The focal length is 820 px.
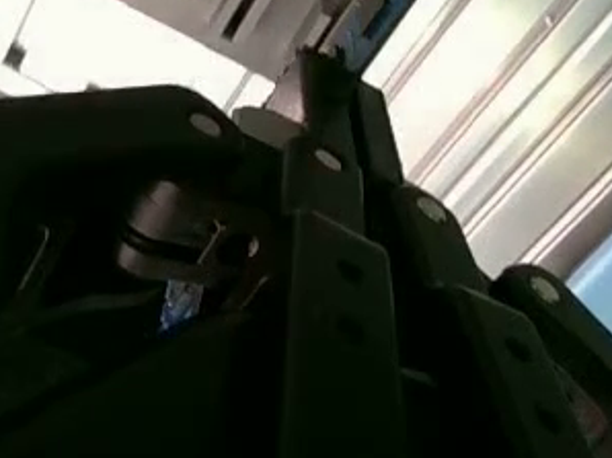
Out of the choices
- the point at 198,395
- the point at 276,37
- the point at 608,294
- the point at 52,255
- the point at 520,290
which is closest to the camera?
the point at 198,395

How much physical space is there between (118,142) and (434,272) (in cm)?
4.7

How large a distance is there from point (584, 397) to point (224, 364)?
5.6cm

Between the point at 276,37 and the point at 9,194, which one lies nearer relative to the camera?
the point at 9,194

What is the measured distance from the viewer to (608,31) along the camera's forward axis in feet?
1.18

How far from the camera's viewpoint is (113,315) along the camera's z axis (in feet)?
0.35

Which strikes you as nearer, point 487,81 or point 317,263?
point 317,263

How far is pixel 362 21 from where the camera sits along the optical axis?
16.5cm

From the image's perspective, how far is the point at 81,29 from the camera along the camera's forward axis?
36.4 centimetres

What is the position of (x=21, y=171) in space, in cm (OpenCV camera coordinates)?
(-3.1, -0.6, 8.8)

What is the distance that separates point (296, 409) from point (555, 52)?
1.079ft

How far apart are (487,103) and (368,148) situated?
25.7 cm

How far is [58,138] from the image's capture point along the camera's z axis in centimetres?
9.6

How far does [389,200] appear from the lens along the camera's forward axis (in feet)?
0.43

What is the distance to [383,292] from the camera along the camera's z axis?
3.82 inches

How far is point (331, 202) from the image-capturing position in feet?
0.38

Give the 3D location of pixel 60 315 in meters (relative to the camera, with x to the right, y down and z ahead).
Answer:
(-0.030, 0.011, 0.100)

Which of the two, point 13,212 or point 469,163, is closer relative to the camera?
point 13,212

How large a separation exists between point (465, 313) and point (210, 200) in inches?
1.44

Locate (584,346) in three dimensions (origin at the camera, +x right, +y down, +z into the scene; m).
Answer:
(0.039, 0.016, 0.118)

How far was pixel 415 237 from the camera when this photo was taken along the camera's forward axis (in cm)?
12.3

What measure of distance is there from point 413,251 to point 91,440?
0.06 m

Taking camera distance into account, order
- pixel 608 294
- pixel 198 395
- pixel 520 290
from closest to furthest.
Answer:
pixel 198 395, pixel 520 290, pixel 608 294
